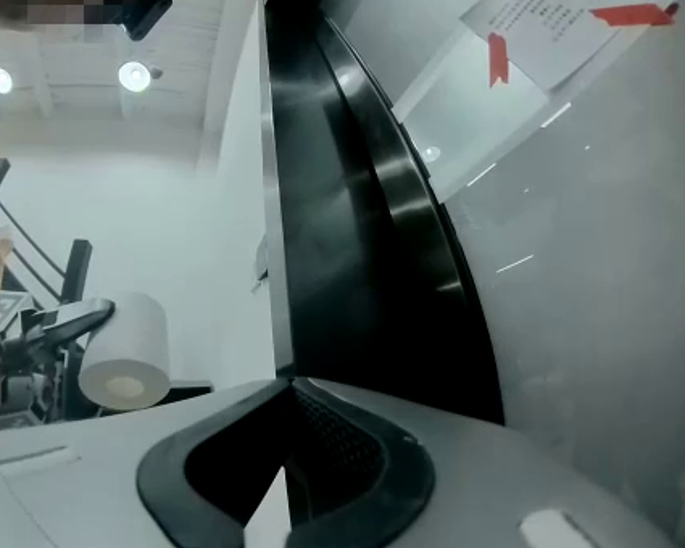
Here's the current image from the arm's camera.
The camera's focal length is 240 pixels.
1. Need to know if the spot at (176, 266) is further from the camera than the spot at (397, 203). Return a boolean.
true
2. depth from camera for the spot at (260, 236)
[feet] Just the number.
2.0
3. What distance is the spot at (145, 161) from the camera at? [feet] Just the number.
10.2
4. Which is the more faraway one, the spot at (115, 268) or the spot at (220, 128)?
spot at (220, 128)
